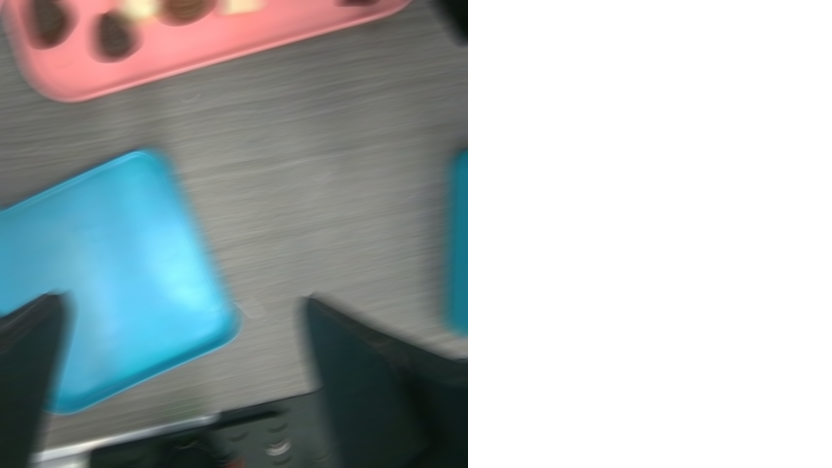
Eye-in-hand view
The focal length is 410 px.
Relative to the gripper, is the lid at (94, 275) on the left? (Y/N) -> Y
